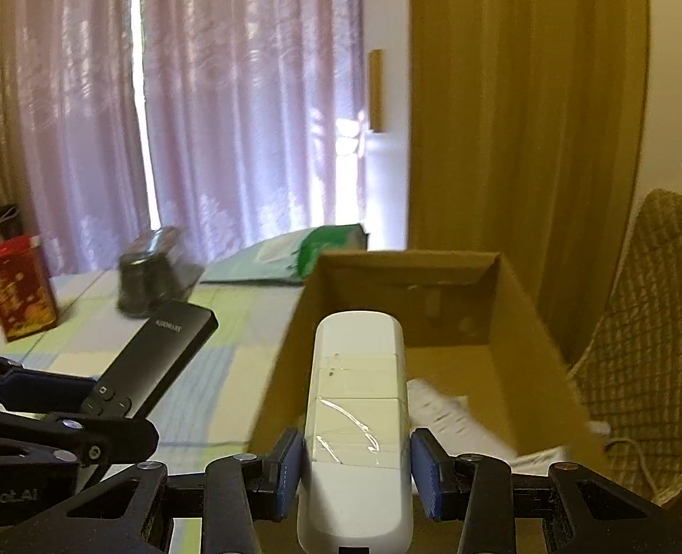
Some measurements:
Q1. Could you figure out which of the spot at column 600, row 256 and the spot at column 221, row 421 is farther away? Answer in a sentence.
A1. The spot at column 600, row 256 is deeper.

Q2. quick q: the spot at column 154, row 82 farther from cam than the long white plastic remote?
A2. yes

Q3. Looking at this photo, what's the depth of the open brown cardboard box located at column 527, row 304? Tell me briefly.
A3. 37.4 centimeters from the camera.

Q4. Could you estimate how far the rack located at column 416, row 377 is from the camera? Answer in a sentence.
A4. I can't find the rack in this picture.

